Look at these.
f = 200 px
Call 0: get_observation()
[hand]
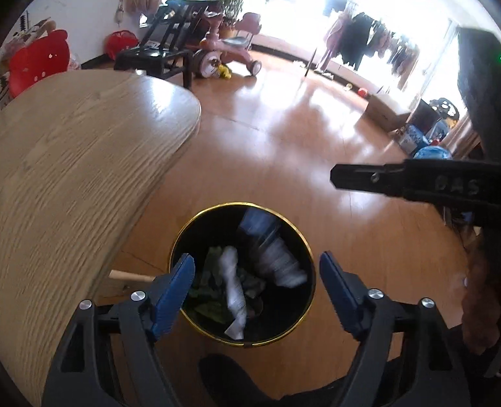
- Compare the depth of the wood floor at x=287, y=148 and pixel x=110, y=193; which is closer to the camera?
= pixel x=110, y=193
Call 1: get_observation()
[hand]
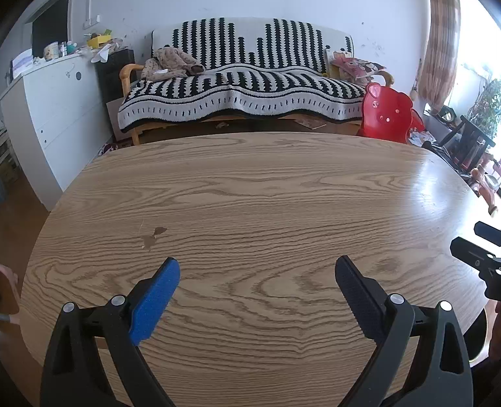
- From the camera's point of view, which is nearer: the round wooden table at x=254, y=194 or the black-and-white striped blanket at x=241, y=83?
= round wooden table
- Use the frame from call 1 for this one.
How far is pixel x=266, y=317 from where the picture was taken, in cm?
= 18
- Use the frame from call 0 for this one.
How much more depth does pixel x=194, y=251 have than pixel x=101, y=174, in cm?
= 28
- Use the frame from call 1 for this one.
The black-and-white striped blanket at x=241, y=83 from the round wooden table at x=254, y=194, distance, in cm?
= 81
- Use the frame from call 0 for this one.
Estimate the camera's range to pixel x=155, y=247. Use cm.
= 53
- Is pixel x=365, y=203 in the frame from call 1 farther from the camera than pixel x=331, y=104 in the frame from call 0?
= No
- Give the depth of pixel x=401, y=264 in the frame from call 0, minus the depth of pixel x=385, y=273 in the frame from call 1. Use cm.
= 51
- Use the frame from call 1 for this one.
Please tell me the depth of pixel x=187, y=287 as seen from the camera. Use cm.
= 20
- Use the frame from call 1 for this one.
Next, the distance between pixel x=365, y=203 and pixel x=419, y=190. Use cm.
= 19
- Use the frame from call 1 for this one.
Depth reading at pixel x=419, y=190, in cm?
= 33
